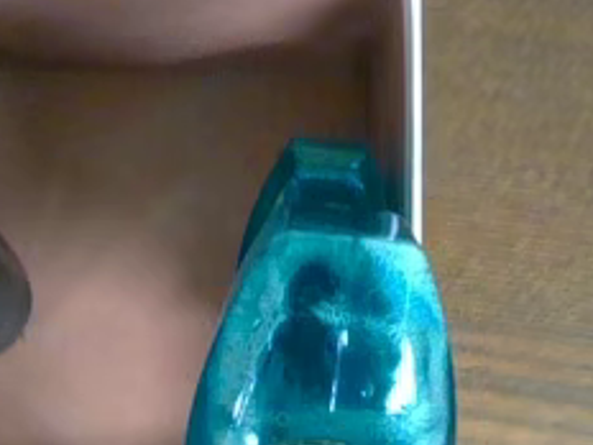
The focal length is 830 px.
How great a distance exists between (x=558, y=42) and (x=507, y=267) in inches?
3.12

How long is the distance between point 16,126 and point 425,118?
0.137 m

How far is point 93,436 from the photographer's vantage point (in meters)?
0.262

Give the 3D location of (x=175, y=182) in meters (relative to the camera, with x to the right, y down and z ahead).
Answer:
(-0.040, -0.013, 0.276)

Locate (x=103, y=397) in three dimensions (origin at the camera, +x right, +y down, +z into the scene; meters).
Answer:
(-0.063, 0.057, 0.264)

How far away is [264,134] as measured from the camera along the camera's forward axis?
27.9cm

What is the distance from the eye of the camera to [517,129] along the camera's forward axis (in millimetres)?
284

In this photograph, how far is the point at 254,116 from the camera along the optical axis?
28.0 centimetres

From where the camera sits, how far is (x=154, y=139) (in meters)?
0.278

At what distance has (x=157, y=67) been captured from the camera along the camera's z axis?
0.279 m

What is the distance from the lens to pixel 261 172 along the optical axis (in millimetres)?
277

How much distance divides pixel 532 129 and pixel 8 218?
0.177m

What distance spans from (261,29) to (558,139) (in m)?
0.110

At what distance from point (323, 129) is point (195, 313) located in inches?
2.92

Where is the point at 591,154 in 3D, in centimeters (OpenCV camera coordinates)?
(9.9, -2.2, 28.3)

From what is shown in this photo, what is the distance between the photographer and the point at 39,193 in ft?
0.900

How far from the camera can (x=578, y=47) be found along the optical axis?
0.289 metres

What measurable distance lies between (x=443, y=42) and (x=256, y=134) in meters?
0.071
